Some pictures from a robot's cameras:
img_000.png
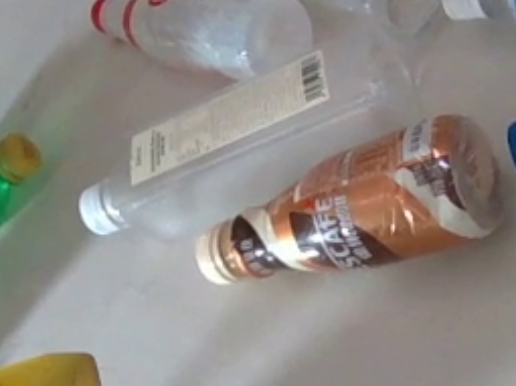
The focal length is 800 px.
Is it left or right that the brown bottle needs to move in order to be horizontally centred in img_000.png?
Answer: Left.
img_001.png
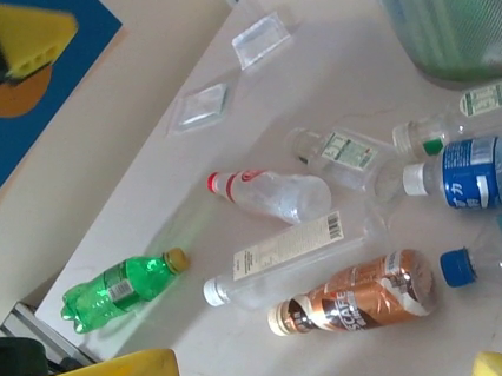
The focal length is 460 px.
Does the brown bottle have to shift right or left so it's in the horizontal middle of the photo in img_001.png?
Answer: Left.
